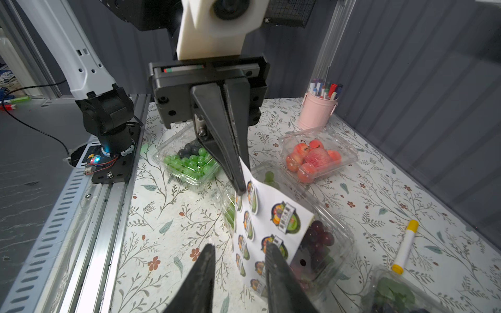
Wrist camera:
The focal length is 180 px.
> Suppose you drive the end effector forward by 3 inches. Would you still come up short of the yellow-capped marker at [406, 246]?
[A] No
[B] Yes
[B] Yes
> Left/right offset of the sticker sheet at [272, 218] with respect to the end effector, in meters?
right by 0.016 meters
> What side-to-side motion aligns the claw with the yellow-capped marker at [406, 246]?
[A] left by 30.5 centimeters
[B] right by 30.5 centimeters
[B] right by 30.5 centimeters
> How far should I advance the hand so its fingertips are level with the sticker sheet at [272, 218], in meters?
0.013 meters
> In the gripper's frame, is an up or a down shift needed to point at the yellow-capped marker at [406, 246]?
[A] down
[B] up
[A] down
